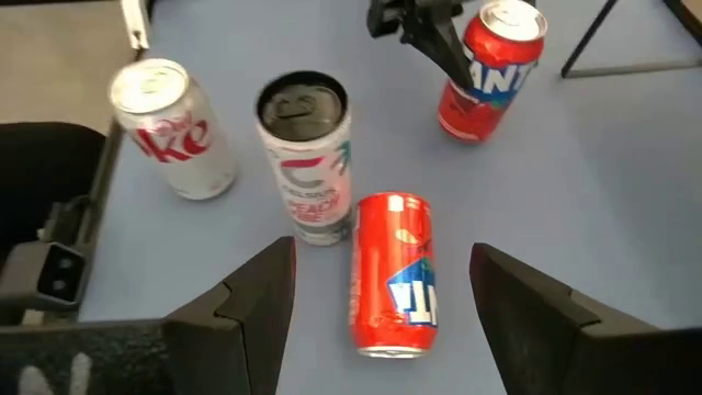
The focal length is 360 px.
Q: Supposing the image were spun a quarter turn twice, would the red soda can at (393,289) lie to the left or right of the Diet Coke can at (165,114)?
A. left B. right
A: A.
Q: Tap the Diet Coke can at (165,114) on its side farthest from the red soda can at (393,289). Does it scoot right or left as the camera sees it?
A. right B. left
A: A.
